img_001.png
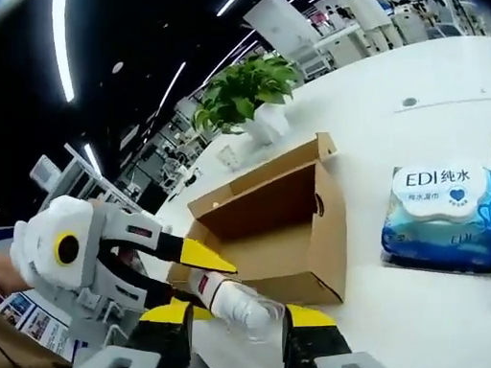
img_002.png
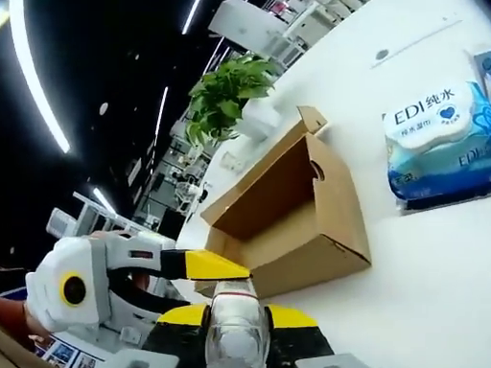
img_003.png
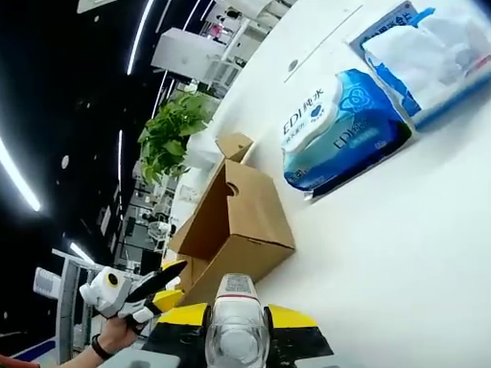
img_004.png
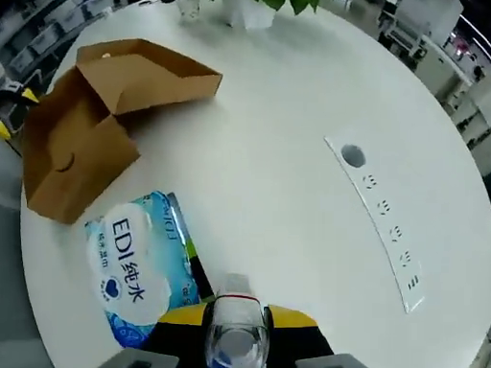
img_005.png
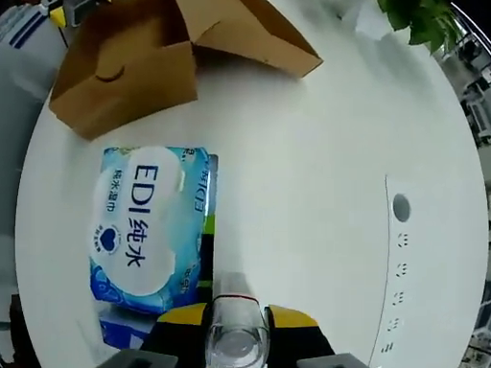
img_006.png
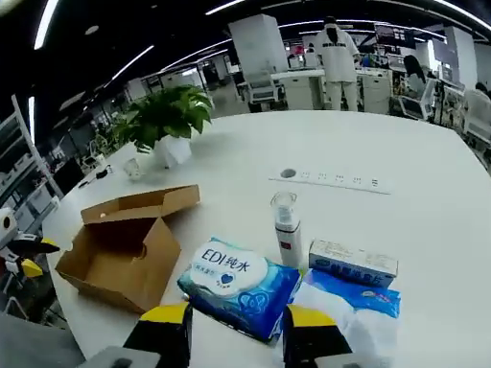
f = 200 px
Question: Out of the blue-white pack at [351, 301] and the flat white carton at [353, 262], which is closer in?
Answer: the blue-white pack

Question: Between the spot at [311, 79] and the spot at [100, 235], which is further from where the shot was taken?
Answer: the spot at [311, 79]

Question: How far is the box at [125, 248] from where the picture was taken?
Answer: roughly 40.6 centimetres

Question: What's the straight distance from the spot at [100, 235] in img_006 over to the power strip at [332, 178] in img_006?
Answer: roughly 58.9 centimetres

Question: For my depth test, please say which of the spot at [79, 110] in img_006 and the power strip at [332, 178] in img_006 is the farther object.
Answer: the spot at [79, 110] in img_006

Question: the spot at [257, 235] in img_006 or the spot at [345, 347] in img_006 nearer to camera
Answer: the spot at [345, 347] in img_006

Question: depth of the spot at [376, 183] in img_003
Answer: roughly 17.1 centimetres

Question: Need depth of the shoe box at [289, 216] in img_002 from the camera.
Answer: roughly 34.8 centimetres

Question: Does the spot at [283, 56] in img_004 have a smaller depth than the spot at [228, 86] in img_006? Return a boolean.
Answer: true

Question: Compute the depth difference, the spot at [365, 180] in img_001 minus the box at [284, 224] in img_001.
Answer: roughly -6.6 centimetres

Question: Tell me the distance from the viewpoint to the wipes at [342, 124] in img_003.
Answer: roughly 16.3 centimetres

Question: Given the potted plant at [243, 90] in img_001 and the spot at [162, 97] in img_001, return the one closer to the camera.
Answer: the potted plant at [243, 90] in img_001

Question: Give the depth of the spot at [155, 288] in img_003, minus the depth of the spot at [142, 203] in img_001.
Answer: -201.0 centimetres

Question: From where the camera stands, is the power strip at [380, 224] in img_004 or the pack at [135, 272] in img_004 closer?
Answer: the pack

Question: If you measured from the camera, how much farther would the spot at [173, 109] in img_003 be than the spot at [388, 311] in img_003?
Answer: roughly 53.4 centimetres

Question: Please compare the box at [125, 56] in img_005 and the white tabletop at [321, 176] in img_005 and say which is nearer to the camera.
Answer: the box

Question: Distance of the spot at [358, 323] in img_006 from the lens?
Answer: roughly 13.0 centimetres

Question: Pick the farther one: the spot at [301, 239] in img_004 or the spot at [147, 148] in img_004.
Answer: the spot at [147, 148] in img_004

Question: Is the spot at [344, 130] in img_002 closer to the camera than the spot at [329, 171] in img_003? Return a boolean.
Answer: false

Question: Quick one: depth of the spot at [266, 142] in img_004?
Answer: roughly 27.1 centimetres

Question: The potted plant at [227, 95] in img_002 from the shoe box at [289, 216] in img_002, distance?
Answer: roughly 43.5 centimetres

